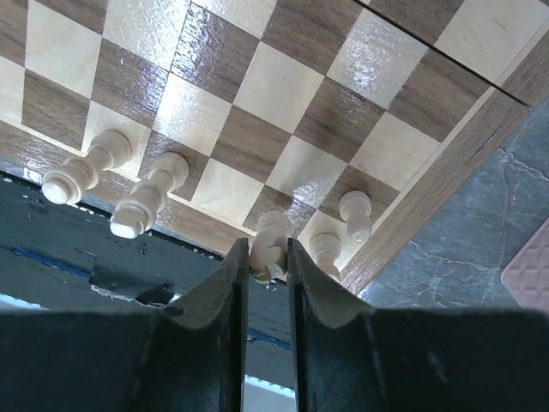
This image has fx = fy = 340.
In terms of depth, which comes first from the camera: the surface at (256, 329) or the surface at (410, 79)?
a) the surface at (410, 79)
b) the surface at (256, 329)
a) the surface at (410, 79)

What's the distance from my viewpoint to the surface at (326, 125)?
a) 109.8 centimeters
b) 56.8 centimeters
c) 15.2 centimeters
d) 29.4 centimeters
c) 15.2 centimeters

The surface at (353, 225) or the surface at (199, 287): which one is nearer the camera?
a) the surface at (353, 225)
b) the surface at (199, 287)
b) the surface at (199, 287)

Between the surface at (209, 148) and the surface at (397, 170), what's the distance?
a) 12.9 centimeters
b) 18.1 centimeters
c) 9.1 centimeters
c) 9.1 centimeters

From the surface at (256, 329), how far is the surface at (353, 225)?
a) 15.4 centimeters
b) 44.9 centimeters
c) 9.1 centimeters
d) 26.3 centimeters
a) 15.4 centimeters

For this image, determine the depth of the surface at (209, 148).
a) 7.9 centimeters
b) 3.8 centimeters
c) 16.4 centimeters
c) 16.4 centimeters

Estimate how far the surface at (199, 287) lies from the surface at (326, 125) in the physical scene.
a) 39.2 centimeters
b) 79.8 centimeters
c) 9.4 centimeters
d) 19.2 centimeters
c) 9.4 centimeters

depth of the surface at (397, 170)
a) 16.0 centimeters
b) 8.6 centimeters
a) 16.0 centimeters

